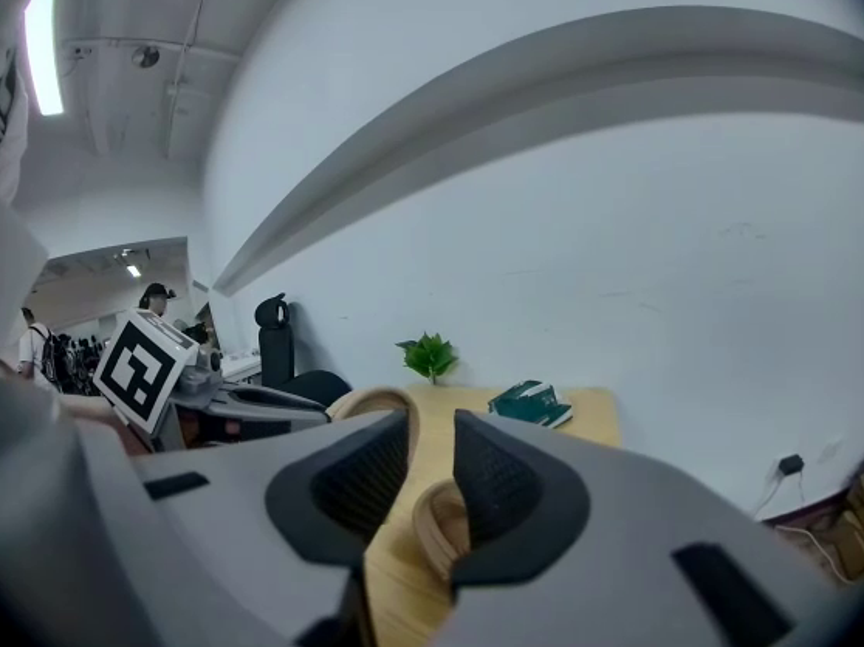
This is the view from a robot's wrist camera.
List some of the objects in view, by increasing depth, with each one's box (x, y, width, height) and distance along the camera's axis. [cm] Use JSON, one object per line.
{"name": "beige slipper", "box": [325, 387, 95, 77], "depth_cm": 23.4}
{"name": "green potted plant", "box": [396, 333, 62, 51], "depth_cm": 68.3}
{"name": "black office chair", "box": [255, 293, 96, 114], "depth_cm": 108.0}

